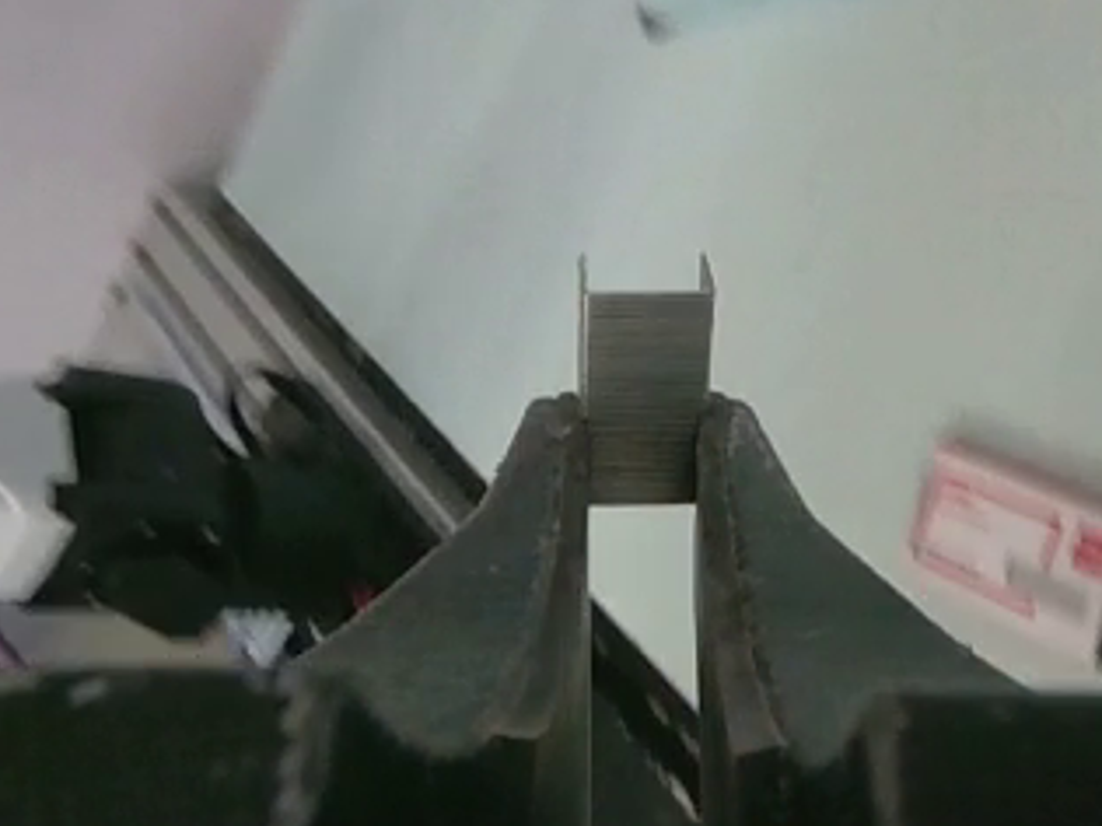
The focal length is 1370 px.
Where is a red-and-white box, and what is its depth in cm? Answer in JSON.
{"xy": [1002, 533], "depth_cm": 37.6}
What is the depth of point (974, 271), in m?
0.414
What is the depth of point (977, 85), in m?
0.428
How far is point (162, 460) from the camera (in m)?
0.490
